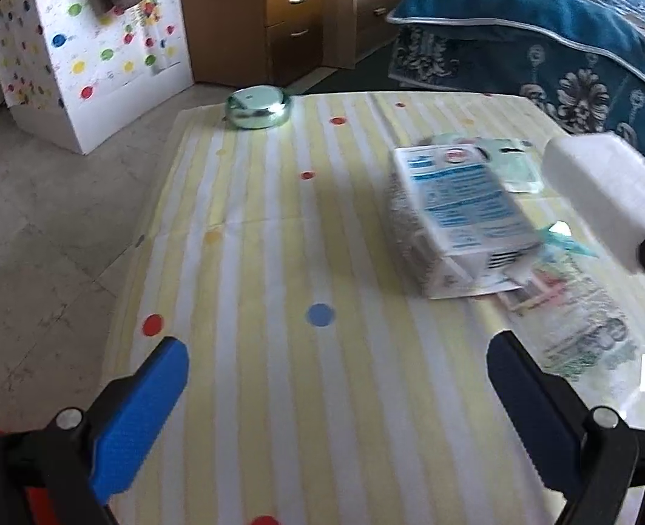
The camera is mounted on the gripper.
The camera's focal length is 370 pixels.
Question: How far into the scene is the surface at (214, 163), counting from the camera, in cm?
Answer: That's 30.5 centimetres.

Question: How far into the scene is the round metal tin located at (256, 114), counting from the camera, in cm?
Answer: That's 33.0 centimetres.

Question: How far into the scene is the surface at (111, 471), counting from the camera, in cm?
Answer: That's 6.2 centimetres.

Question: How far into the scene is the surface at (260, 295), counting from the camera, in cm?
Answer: That's 21.2 centimetres.

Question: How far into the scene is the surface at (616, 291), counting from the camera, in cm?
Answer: That's 20.2 centimetres.

